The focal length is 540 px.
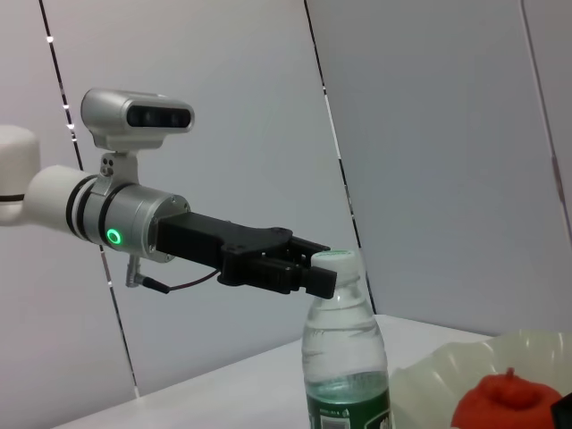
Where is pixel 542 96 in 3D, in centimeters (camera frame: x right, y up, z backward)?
(25.6, 12.3, -55.9)

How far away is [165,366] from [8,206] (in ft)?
1.401

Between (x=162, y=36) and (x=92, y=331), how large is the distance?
0.453m

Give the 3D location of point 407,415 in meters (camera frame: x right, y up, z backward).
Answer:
(0.091, -0.157, -0.430)

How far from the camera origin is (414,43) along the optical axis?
0.708 m

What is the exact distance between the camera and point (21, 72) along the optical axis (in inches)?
30.15

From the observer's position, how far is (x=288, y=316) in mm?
891

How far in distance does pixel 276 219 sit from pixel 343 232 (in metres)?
0.124

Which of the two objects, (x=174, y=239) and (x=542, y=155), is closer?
(x=174, y=239)

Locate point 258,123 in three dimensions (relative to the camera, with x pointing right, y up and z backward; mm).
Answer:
(-54, 150, -882)

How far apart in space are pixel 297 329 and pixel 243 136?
1.078ft

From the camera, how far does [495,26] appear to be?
1.939ft

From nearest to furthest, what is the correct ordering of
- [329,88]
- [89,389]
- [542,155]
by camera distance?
[542,155] → [89,389] → [329,88]

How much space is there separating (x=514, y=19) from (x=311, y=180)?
1.384 feet

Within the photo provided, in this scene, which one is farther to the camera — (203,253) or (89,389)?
(89,389)

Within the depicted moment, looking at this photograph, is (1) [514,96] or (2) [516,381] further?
(1) [514,96]

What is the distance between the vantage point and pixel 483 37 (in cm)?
60.8

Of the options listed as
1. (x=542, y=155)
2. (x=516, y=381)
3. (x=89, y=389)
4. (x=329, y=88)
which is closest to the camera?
(x=516, y=381)

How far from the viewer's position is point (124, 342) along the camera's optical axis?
0.804 metres

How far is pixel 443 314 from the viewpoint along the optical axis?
2.552ft

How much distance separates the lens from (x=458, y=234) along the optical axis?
2.338 ft

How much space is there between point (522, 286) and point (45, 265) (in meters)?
0.630

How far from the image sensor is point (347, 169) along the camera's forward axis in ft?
3.017
